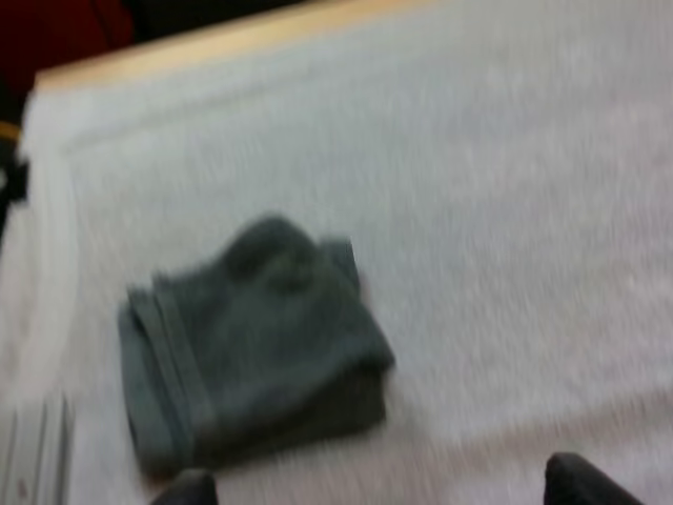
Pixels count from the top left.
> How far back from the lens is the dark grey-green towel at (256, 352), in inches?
14.2 in
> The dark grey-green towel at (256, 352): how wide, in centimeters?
14.4 cm
